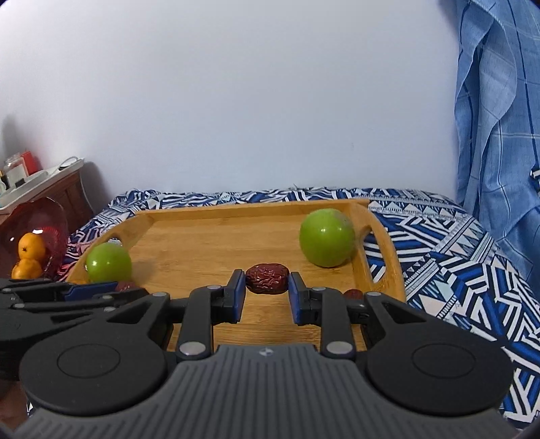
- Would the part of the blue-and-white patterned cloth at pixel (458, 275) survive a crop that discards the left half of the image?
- yes
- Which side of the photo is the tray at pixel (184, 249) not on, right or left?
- right
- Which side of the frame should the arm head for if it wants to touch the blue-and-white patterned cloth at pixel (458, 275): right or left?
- right
